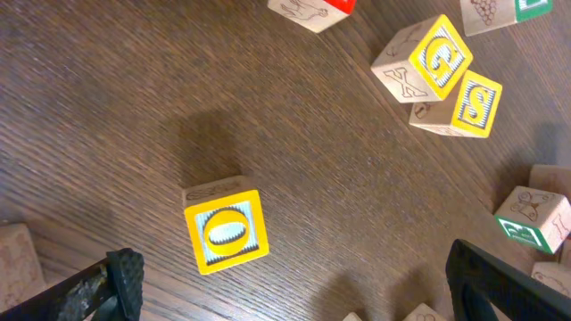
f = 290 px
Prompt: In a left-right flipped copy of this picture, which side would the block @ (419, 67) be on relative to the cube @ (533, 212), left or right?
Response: right

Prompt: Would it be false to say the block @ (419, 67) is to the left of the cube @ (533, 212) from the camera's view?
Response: no

